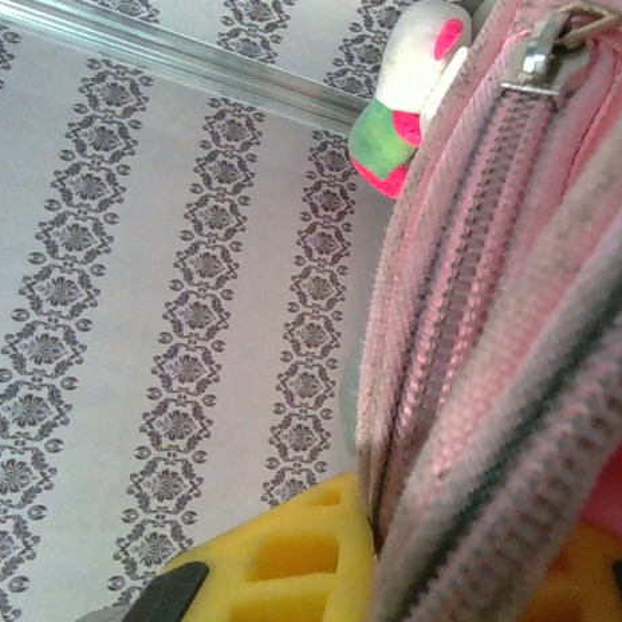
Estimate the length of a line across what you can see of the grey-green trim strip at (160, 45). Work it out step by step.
Real size ≈ 5.1 cm
Endpoints: (151, 72), (166, 30)
Apparent size = √((166 − 151)² + (72 − 30)²) = 45 px
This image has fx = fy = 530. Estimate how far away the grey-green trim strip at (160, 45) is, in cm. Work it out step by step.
Depth = focal length × real size / apparent size = 530 × 5.1 / 45 = 60.1 cm
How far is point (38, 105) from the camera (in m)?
0.564
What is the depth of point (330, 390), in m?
0.624
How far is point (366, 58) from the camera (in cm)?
63.0
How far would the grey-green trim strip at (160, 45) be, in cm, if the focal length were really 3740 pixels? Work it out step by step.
Depth = focal length × real size / apparent size = 3740 × 5.1 / 45 = 423.9 cm
